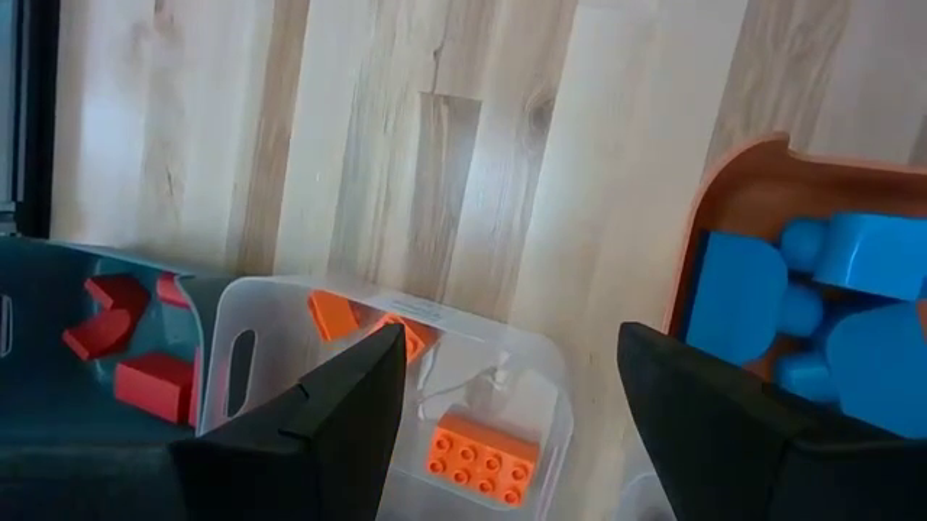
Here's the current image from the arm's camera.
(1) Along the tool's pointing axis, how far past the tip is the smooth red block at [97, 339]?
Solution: 8.8 in
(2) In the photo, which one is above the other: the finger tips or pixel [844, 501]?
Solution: the finger tips
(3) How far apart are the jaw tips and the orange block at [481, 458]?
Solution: 7.8 in
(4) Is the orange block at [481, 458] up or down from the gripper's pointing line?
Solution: down
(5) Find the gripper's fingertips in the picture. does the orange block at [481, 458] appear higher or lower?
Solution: lower
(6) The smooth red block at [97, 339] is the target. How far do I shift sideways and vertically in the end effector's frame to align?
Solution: left 11.8 in, down 4.8 in
